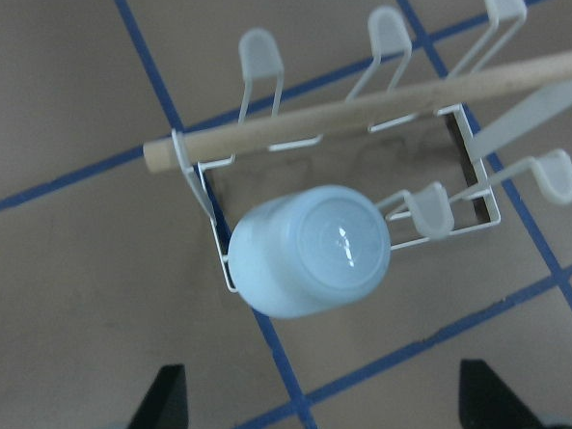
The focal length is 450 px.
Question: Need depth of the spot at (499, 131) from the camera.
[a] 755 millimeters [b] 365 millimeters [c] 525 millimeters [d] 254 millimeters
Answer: b

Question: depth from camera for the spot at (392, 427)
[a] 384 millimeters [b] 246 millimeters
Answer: a

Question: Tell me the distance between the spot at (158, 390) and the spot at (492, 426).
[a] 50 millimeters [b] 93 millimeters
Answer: b

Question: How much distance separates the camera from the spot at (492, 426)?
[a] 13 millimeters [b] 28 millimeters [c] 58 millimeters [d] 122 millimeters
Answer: d

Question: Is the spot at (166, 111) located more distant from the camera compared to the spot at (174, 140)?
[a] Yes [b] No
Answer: a

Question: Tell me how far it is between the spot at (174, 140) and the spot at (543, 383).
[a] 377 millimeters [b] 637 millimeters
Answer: a

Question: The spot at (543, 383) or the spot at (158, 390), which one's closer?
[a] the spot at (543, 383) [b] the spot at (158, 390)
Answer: b

